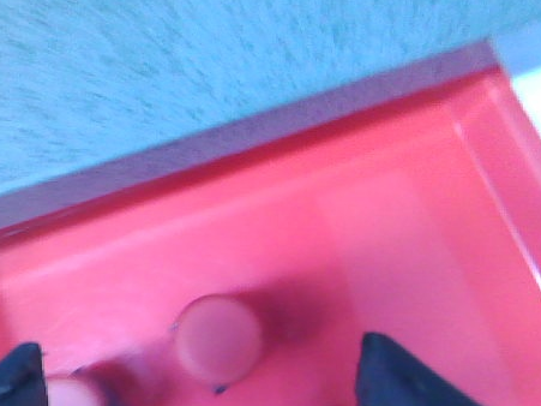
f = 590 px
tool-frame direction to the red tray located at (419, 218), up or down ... Down.
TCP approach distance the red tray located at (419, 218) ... 22 cm.
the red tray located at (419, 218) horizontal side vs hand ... Right.
